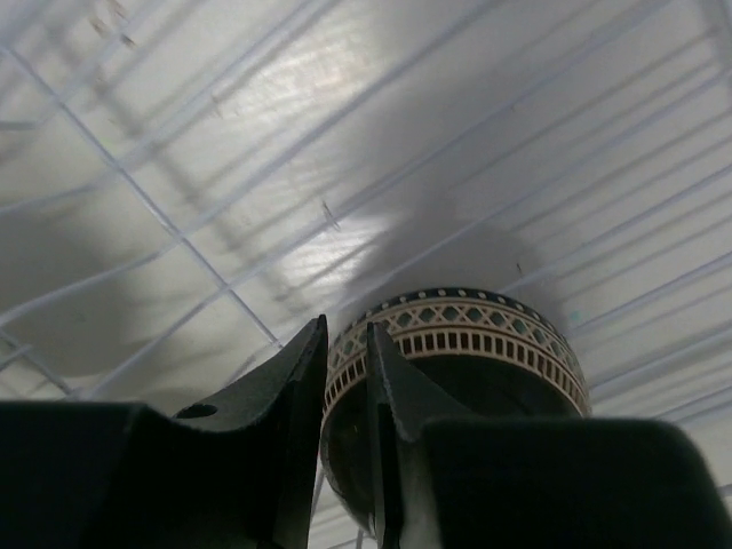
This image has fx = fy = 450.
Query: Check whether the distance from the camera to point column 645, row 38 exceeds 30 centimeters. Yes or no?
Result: No.
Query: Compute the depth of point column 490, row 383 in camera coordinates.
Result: 15.2 centimeters.
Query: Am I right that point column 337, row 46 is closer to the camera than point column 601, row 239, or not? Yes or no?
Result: Yes.
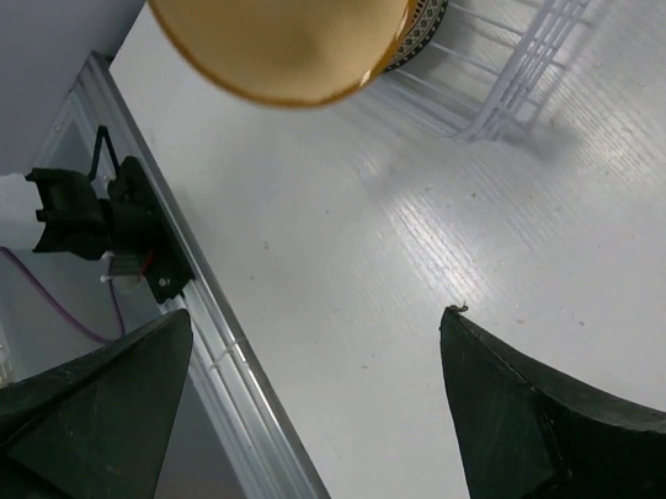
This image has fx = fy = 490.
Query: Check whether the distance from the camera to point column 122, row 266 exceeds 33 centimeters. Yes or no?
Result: Yes.
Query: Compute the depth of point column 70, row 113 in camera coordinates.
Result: 73.8 centimeters.
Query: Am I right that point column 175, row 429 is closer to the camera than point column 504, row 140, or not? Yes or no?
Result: No.
